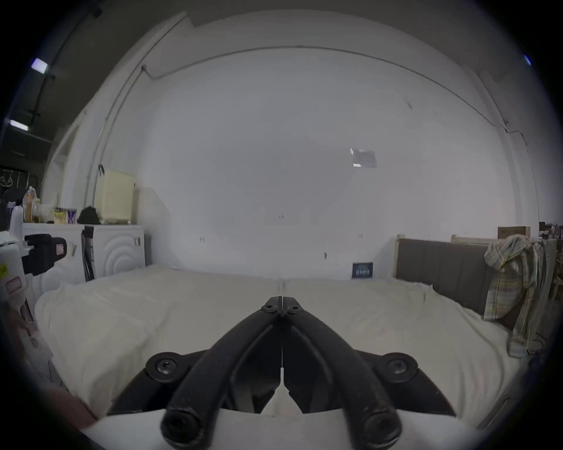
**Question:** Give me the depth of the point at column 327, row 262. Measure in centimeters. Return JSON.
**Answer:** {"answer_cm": 120}

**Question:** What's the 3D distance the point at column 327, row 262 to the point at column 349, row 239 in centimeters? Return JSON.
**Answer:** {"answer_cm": 24}

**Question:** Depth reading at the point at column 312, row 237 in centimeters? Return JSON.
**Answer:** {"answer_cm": 122}

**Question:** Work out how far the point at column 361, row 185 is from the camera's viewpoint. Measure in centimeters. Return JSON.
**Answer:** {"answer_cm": 120}

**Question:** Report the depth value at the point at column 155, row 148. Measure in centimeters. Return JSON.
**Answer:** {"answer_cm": 136}

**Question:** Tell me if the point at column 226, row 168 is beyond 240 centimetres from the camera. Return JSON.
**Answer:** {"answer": false}

